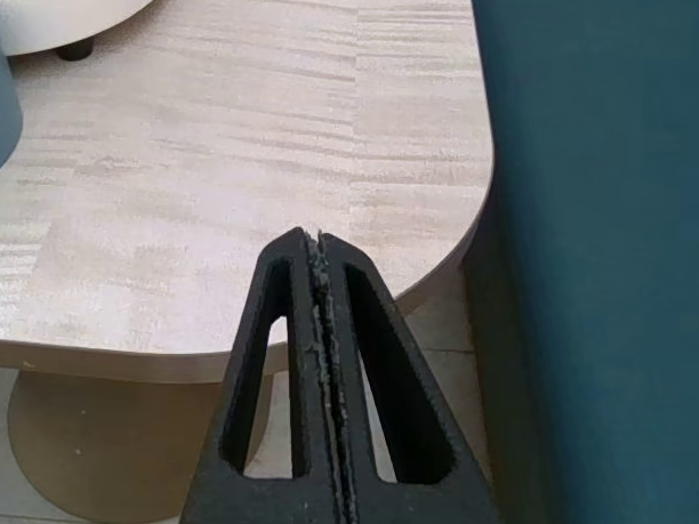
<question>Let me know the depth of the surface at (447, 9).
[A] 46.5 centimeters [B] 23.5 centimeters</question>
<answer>[A]</answer>
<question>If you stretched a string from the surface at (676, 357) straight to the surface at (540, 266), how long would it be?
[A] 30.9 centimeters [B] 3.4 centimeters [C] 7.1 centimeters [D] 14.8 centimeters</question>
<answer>[D]</answer>
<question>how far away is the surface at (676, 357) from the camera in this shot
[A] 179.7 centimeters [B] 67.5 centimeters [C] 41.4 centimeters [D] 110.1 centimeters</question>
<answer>[B]</answer>
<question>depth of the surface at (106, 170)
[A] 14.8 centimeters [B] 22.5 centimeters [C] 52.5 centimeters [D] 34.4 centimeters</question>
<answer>[D]</answer>
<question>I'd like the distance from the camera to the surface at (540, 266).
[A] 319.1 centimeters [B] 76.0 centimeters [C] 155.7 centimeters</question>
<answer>[B]</answer>
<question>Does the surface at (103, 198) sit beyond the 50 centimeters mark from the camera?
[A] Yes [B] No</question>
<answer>[B]</answer>
